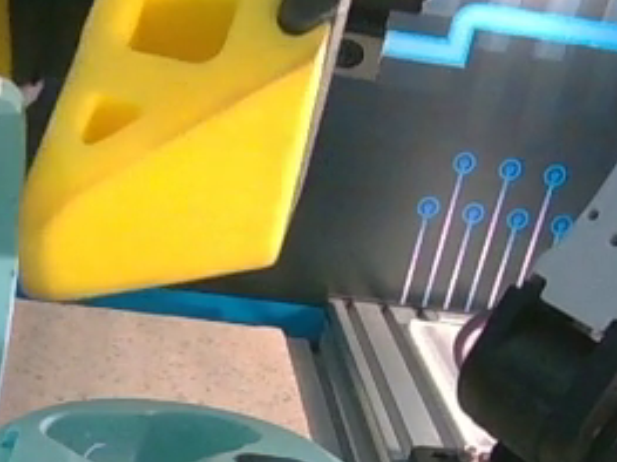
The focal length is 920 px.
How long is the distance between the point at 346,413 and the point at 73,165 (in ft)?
1.814

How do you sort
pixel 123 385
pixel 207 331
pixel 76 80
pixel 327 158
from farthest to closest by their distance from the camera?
pixel 327 158, pixel 207 331, pixel 123 385, pixel 76 80

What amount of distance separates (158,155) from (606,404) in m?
0.339

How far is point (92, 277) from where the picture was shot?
0.096 metres

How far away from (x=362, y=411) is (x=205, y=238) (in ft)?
1.712

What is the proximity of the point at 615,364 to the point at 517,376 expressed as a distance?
42mm

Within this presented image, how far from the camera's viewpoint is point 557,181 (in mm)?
752

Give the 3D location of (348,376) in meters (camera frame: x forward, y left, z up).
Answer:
(0.654, -0.027, -0.104)

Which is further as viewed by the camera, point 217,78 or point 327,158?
point 327,158

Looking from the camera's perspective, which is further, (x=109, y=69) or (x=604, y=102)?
(x=604, y=102)

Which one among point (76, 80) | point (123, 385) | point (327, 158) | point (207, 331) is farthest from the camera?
point (327, 158)

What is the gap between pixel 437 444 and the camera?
58.3 centimetres

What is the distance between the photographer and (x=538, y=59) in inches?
28.13

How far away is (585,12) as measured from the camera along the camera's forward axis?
709 mm

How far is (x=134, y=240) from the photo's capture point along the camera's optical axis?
0.315ft

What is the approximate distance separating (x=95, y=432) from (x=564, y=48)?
67.3cm

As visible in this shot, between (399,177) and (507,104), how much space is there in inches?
3.72

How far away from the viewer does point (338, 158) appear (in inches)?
28.19

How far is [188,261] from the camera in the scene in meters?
0.104

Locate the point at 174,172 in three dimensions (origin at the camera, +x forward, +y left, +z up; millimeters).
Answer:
(94, 14, 6)

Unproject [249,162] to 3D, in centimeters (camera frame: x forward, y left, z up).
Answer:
(10.0, 0.7, 0.7)

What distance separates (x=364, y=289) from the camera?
2.494 ft

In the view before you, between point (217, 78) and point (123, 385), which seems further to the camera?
point (123, 385)
